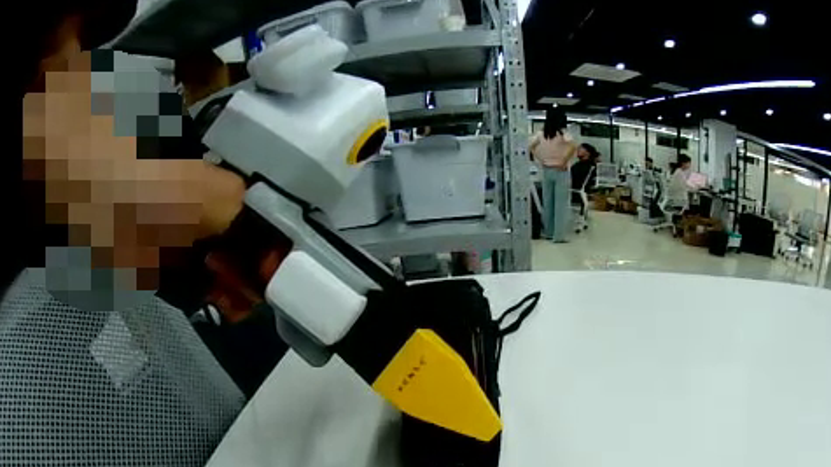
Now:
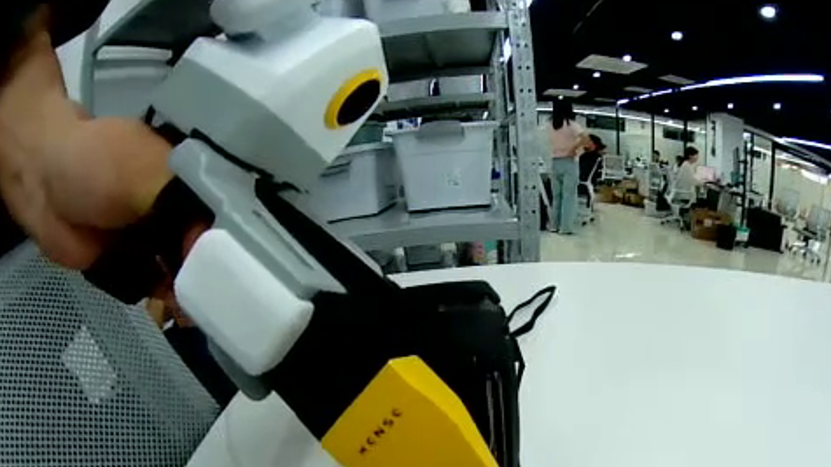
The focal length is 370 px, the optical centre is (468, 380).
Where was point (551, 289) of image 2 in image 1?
[537, 294]
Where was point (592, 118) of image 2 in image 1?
[586, 125]
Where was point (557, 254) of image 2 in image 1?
[549, 263]
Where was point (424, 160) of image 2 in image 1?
[420, 172]
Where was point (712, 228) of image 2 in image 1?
[705, 234]
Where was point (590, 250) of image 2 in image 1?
[582, 258]
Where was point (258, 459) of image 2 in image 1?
[284, 435]
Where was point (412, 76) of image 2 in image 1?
[408, 89]
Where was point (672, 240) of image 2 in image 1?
[664, 247]
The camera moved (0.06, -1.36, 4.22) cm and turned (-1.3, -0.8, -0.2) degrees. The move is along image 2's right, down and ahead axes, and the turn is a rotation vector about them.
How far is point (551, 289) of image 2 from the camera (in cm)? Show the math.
Same point in image 1: (537, 294)
Lens distortion: small
With the camera's turn undone = (537, 294) rotated by (1.3, 0.8, 0.2) degrees = (543, 285)
Disparity in x = 543 − 551 = -8 px, too small to triangulate
Estimated depth ≈ 32.6 cm
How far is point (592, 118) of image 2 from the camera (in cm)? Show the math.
Same point in image 1: (586, 125)
Lens distortion: too large to triangulate
Estimated depth ≈ 466.9 cm
